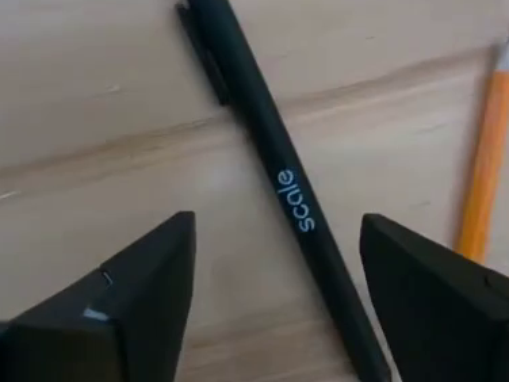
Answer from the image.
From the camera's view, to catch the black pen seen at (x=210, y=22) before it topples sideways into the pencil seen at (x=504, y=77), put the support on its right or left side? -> Right.
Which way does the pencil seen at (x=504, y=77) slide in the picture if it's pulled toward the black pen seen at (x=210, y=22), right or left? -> Left.
